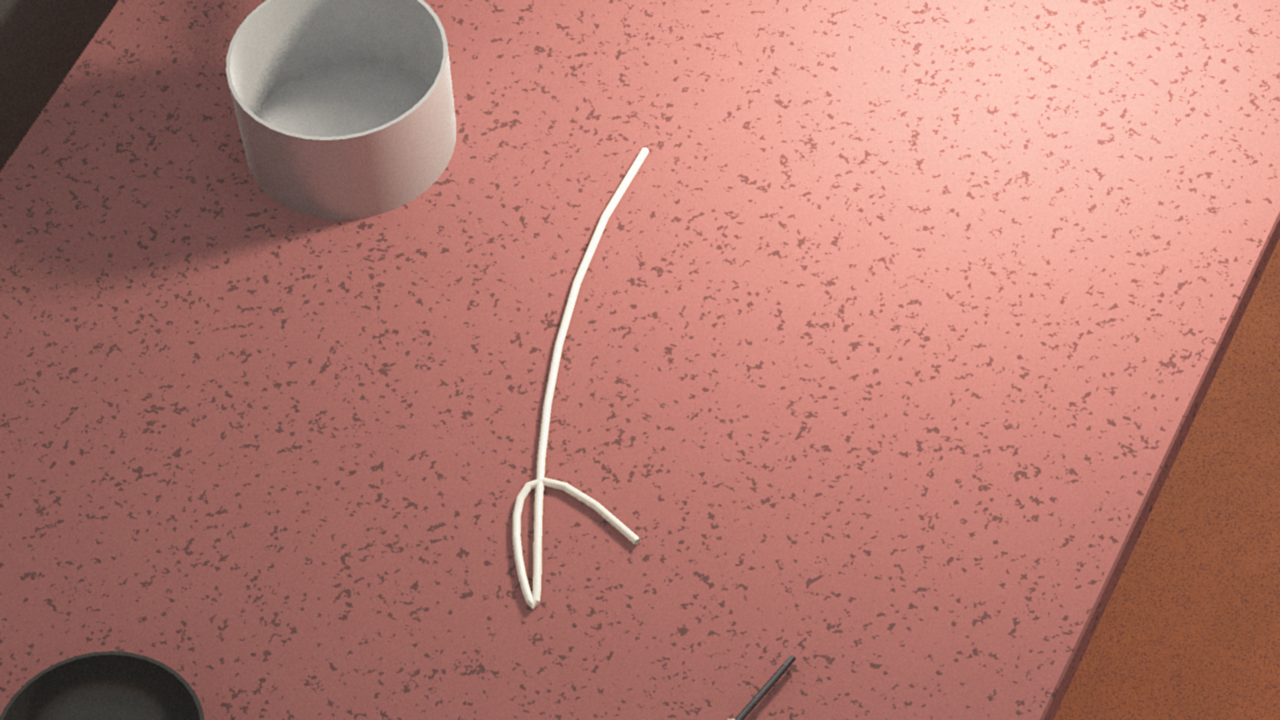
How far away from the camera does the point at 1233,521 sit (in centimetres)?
436.9

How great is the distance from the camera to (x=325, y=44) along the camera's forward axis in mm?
3701

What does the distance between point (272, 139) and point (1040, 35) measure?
611 mm

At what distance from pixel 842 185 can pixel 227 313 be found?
0.48 meters

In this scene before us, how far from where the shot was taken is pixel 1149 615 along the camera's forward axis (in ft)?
14.13

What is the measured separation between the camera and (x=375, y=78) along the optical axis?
370.5 cm

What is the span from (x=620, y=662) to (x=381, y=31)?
61.5cm

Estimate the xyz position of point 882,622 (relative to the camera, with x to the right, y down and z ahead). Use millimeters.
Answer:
(172, 186, 3346)

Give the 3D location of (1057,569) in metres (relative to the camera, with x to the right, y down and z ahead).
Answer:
(0.298, 0.149, 3.365)

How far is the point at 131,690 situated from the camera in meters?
3.33

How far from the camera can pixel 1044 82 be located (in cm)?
366.0

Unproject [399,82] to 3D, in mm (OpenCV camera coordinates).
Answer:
(-189, -218, 3701)

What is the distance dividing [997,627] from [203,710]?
22.24 inches

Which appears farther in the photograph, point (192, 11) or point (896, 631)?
point (192, 11)

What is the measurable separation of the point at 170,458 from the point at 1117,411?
2.290 feet

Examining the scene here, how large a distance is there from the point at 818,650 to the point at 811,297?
32.5 cm

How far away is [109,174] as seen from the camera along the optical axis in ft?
12.03

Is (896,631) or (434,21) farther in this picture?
(434,21)

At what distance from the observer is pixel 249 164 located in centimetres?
364.8

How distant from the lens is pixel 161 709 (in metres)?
3.32
